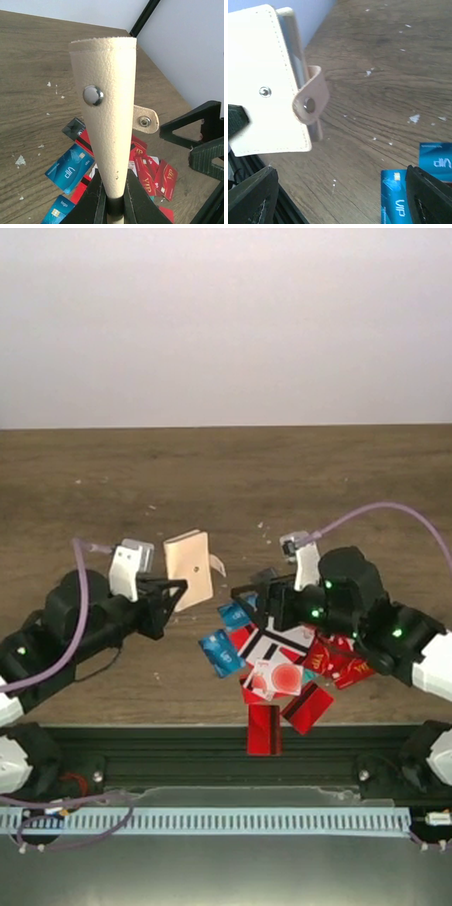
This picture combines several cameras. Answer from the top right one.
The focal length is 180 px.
my fingertips and the blue card seen at [451, 161], less than 29 cm apart? True or false?
True
